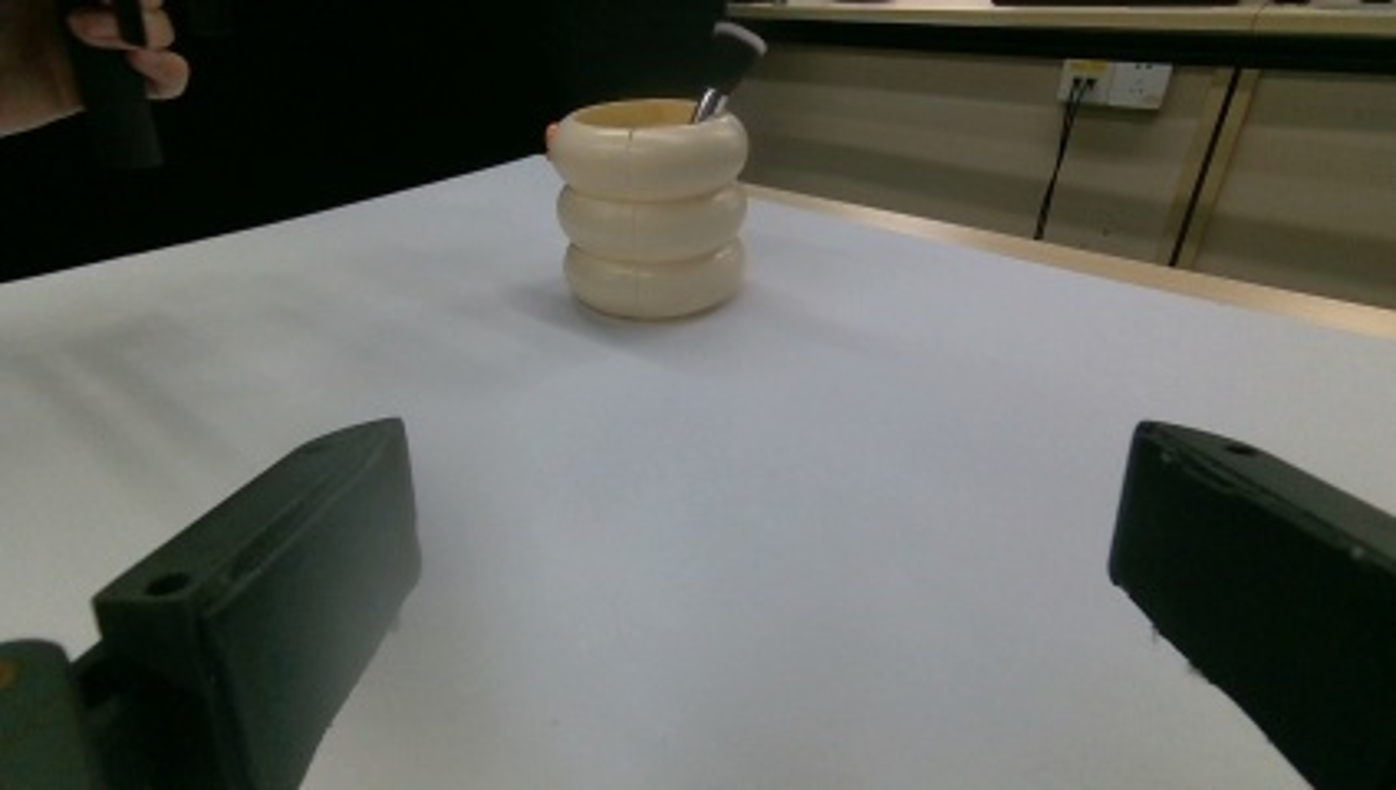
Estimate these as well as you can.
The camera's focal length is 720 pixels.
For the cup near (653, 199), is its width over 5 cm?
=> yep
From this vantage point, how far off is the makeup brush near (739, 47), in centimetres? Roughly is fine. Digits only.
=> 35
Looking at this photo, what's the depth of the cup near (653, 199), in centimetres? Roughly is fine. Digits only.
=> 35
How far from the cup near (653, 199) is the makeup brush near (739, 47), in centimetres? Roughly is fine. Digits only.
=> 8
